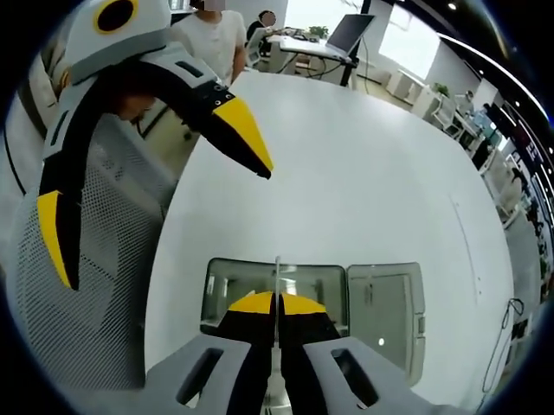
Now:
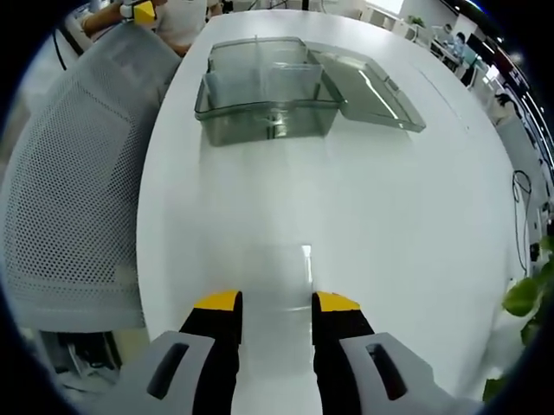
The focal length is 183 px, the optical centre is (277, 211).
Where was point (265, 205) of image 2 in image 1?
out of view
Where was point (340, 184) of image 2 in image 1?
out of view
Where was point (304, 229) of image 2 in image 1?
out of view
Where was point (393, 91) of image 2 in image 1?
[415, 339]
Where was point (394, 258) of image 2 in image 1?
out of view
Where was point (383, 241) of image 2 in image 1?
out of view
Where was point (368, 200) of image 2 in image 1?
out of view
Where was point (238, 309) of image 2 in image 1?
on the gripper
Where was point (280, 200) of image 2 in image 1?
out of view
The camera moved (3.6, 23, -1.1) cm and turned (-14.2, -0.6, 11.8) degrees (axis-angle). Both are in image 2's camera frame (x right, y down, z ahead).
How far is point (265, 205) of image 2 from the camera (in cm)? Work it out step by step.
In image 1: out of view, so can't triangulate
Depth: about 14.0 cm
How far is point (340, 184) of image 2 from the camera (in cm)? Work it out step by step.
In image 1: out of view, so can't triangulate
Depth: about 14.7 cm
